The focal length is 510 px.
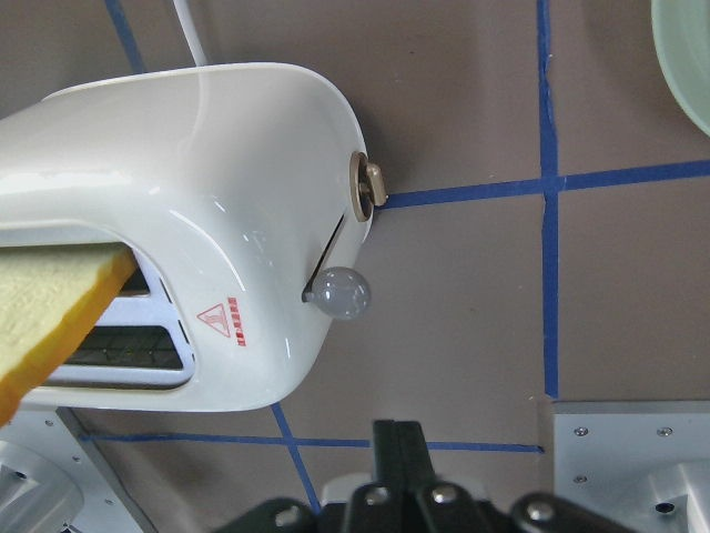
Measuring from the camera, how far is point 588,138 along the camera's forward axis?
293mm

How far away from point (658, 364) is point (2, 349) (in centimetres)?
39.3

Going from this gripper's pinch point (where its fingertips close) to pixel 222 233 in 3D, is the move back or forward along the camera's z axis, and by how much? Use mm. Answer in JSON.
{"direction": "forward", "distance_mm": 25}

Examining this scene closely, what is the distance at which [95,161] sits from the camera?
198 mm

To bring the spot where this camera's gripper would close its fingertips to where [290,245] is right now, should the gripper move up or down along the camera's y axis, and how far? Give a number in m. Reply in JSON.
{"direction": "up", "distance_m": 0.067}

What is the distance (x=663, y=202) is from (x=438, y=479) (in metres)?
0.26

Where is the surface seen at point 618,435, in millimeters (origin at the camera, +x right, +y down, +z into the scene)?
(203, 136, 404)

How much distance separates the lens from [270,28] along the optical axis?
0.29 meters

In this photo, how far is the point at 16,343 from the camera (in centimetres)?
18.0

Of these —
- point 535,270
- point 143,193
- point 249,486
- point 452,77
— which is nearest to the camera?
point 143,193

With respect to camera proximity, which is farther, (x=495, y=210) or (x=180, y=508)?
(x=180, y=508)

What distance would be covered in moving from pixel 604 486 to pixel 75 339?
434 mm

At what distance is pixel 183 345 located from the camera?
0.22 meters

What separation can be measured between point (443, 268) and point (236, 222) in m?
0.20

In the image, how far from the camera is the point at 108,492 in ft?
2.00

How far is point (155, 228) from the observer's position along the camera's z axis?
184 mm

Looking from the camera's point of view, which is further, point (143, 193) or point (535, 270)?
point (535, 270)

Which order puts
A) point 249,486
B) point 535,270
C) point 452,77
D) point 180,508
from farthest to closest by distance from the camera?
point 180,508
point 249,486
point 535,270
point 452,77

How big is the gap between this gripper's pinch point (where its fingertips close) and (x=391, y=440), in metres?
0.02

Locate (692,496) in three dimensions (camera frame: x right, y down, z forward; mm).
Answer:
(254, 179, 390)

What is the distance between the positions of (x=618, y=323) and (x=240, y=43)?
30.9cm

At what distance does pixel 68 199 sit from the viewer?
188 millimetres

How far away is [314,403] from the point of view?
18.31 inches

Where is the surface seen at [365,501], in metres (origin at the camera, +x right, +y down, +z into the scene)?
(0.001, 0.052, 0.111)

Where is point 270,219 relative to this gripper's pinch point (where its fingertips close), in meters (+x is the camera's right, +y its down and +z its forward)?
(-0.047, -0.077, 0.041)

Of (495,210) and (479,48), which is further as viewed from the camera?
(495,210)

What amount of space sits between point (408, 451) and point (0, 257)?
19.4 cm
